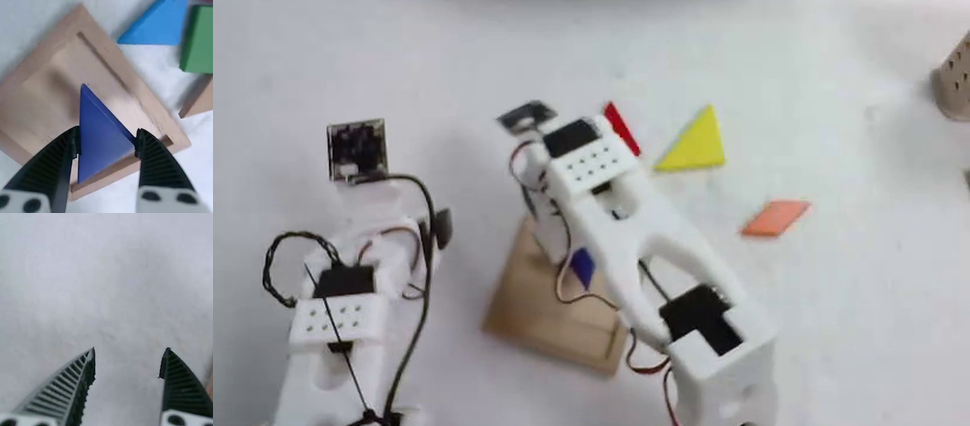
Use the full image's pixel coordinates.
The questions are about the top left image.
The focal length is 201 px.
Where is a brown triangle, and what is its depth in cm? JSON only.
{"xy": [210, 98], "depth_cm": 13.3}
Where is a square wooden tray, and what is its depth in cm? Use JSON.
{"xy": [37, 98], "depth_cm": 14.8}
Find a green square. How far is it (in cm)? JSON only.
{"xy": [212, 40], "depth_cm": 11.4}
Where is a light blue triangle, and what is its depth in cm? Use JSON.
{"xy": [158, 24], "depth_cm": 11.1}
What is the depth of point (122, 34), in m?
0.12
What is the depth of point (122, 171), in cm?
17.3
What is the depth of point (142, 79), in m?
0.14
